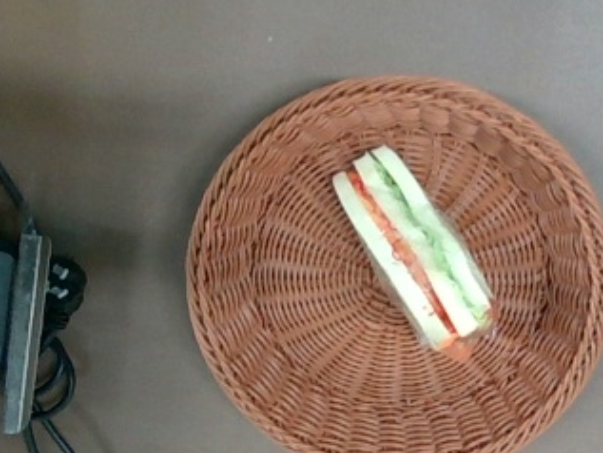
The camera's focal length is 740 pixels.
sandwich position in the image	[413, 248]
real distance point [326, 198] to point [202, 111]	11.0 cm
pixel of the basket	[276, 374]
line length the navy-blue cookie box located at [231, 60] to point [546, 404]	no navy-blue cookie box visible
